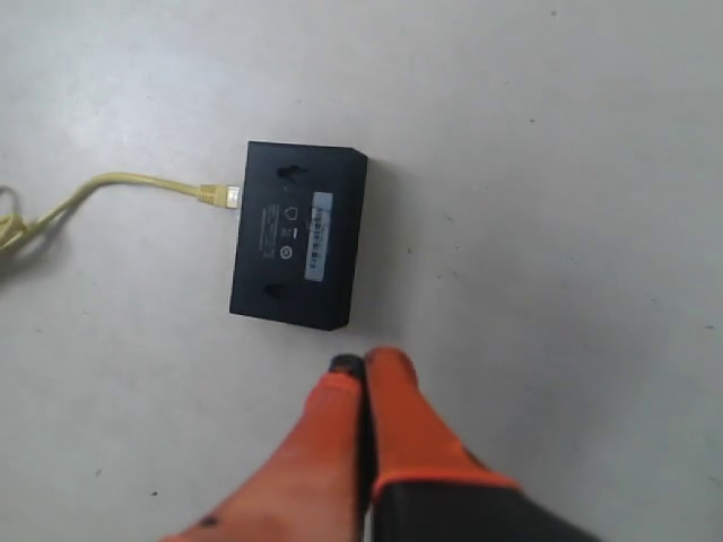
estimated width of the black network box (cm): 5.7
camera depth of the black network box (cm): 25.4
